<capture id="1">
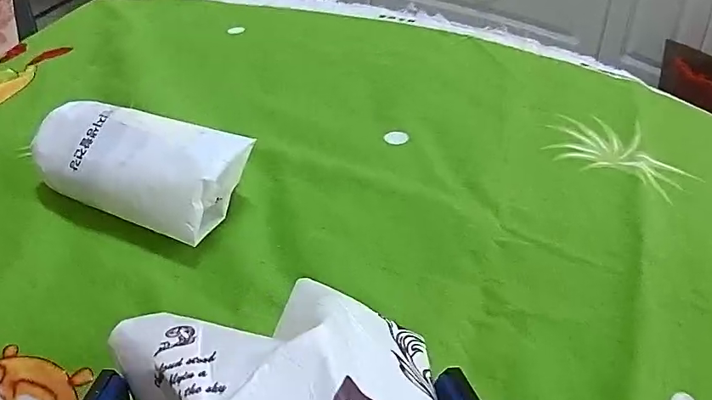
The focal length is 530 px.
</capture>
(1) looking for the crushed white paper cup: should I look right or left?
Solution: Left
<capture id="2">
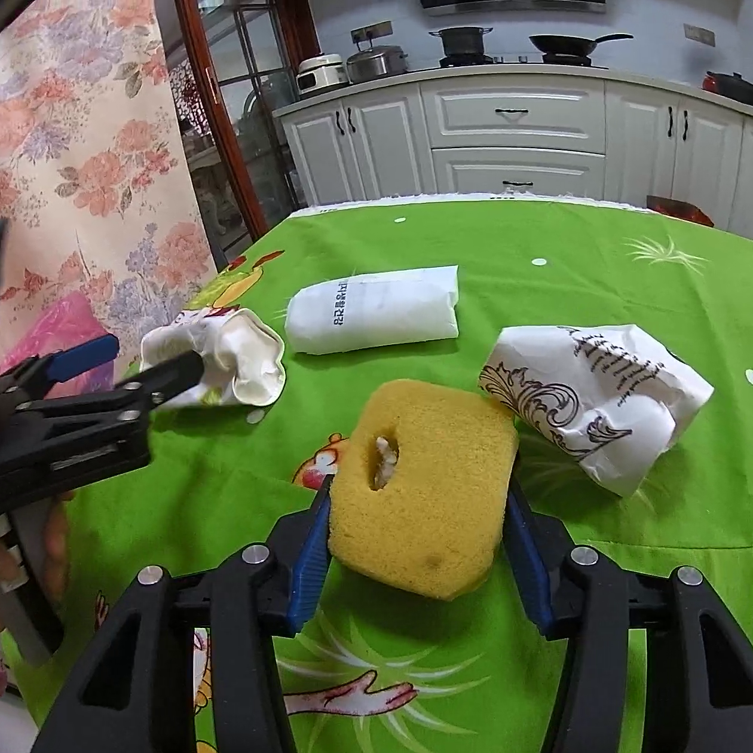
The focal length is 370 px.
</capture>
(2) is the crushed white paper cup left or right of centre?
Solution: Right
